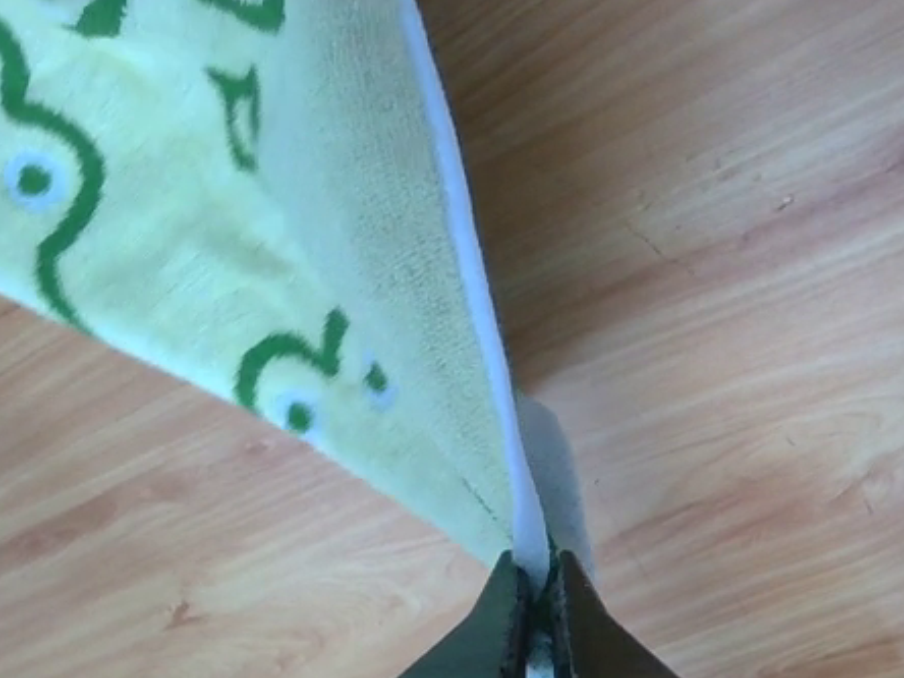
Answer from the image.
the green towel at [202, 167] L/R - left
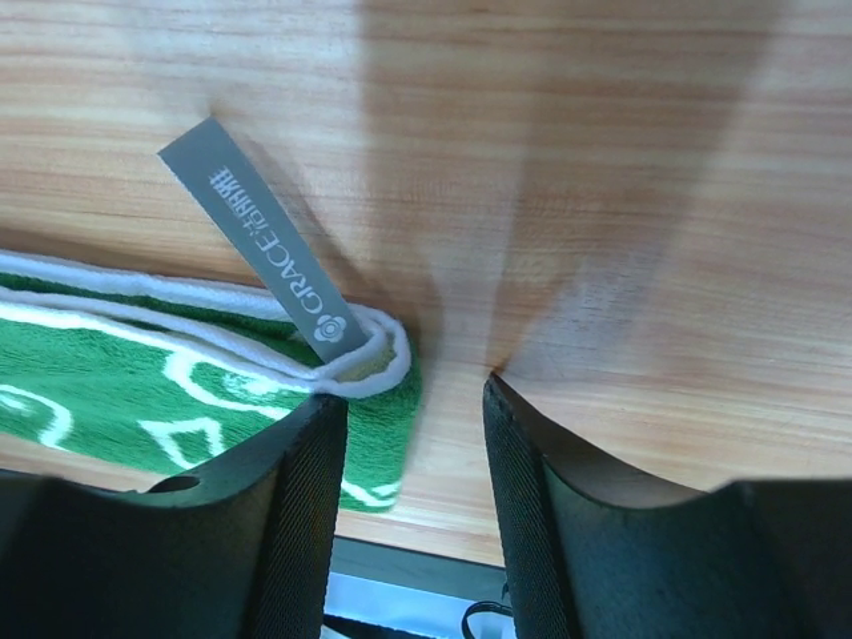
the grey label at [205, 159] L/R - left
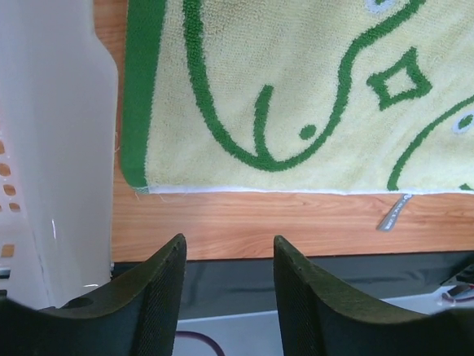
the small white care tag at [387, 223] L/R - right
